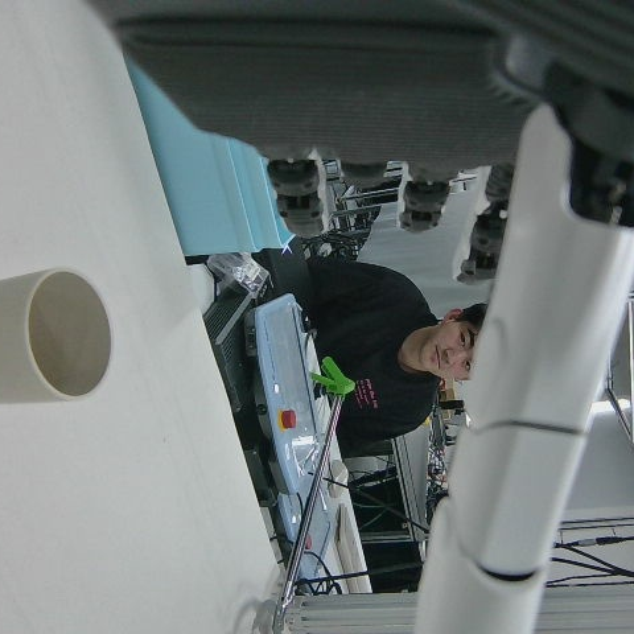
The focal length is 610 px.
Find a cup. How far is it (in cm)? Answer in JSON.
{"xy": [25, 337], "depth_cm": 31.9}
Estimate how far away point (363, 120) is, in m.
0.08
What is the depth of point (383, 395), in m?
1.72
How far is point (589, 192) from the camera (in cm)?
7.6
